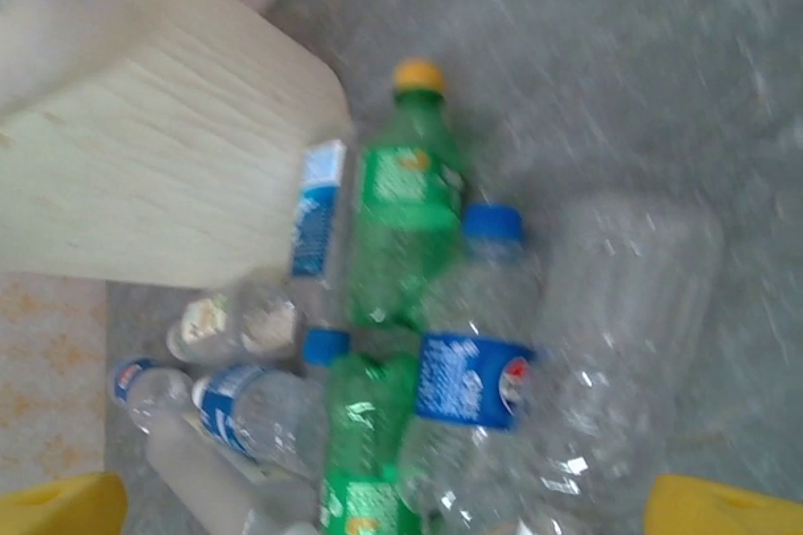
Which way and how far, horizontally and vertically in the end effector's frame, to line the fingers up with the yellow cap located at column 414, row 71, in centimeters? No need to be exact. 2 cm right, then 6 cm up
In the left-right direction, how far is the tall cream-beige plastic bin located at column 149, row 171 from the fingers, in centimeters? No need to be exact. 14 cm left
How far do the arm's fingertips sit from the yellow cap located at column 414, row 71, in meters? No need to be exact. ~0.27 m
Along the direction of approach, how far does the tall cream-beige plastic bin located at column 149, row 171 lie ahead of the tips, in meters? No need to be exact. ~0.23 m
